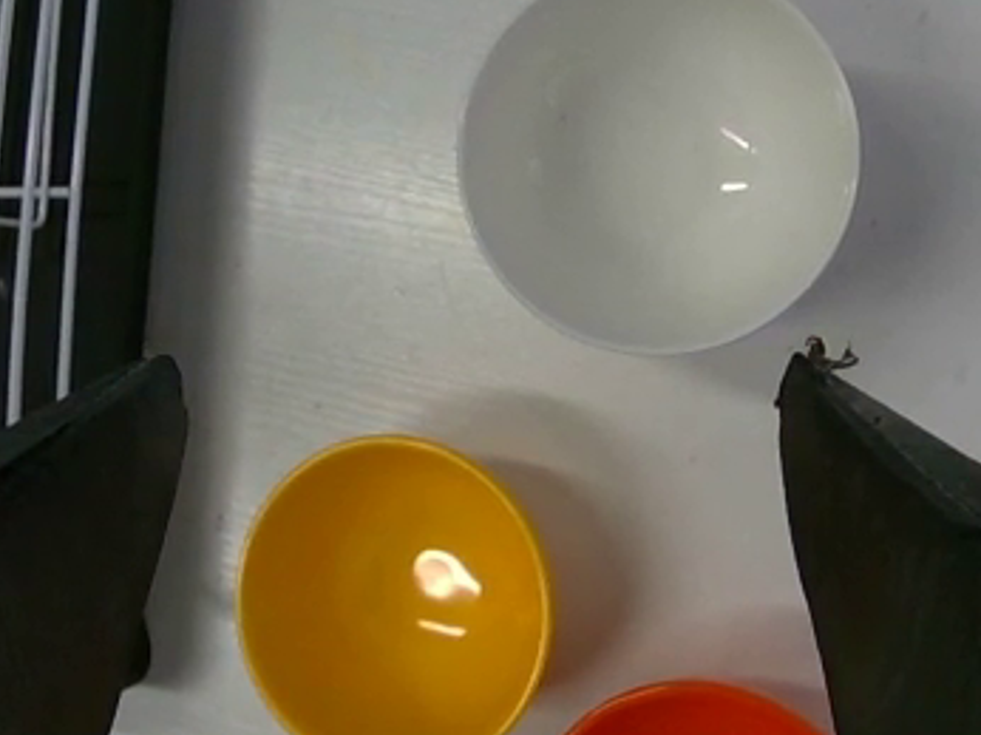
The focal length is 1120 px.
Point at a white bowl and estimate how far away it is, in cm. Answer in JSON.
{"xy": [659, 126], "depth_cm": 38.2}
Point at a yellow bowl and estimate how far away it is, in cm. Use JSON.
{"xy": [395, 583], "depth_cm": 40.6}
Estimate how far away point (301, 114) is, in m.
0.456
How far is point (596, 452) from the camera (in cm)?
41.1
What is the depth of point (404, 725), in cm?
38.5
